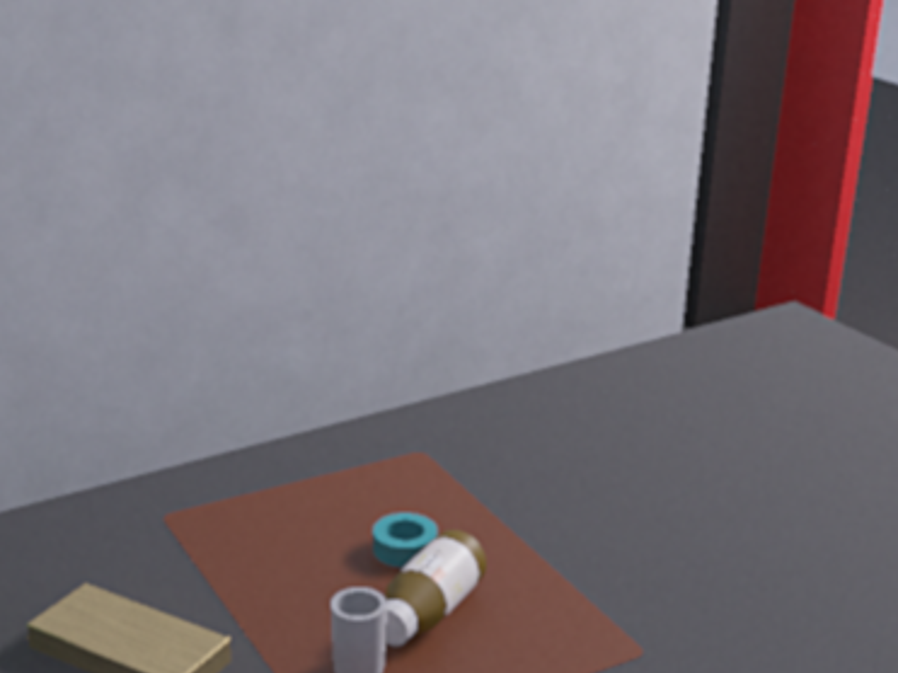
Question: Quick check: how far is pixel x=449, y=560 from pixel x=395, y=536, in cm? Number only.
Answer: 11

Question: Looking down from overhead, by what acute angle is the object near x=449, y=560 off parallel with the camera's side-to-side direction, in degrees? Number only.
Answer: 61

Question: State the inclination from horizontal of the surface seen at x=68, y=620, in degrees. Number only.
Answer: 0

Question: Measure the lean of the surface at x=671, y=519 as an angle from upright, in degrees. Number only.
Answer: 90

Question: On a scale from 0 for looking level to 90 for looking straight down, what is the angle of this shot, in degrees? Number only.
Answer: 24

